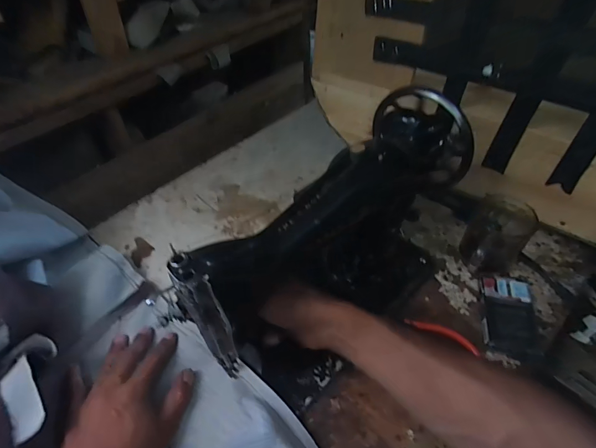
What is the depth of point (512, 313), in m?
0.415
